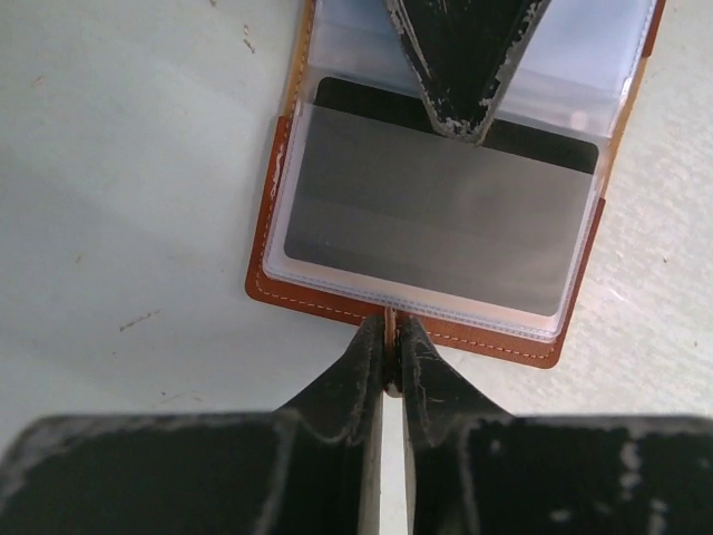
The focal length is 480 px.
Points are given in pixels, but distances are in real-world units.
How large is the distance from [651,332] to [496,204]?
0.070 metres

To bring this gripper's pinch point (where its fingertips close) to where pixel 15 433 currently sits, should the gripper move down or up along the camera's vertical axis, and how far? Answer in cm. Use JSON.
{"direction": "down", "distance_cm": 3.9}

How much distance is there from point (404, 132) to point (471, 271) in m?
0.049

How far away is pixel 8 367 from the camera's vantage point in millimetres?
170

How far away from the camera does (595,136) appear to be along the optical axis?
0.476 feet

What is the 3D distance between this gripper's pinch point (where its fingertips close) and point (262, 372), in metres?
0.049

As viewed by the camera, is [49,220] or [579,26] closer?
[579,26]

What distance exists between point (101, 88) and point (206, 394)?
0.337ft

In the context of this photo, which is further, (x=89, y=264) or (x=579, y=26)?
(x=89, y=264)

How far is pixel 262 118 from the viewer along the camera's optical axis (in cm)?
15.2

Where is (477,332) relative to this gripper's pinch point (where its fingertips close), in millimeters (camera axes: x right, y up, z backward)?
(28, -3, -8)

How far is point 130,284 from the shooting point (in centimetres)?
16.3

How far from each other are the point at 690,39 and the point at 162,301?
0.188 metres

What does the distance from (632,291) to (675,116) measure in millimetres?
58

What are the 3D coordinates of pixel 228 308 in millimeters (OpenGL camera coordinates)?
(-42, -13, -162)

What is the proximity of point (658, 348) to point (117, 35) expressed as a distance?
20.1cm

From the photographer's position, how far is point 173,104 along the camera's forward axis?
0.153 meters

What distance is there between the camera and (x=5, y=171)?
160 millimetres

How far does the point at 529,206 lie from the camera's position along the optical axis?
148 mm

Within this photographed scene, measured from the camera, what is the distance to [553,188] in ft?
0.483

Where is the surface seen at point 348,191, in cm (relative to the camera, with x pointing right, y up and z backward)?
(-0.2, 2.4, -15.2)

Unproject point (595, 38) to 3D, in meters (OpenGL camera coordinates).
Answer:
(0.074, 0.071, -0.141)

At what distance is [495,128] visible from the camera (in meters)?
0.146

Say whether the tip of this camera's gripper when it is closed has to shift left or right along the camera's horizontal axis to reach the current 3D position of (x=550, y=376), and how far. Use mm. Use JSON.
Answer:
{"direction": "right", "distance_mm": 55}
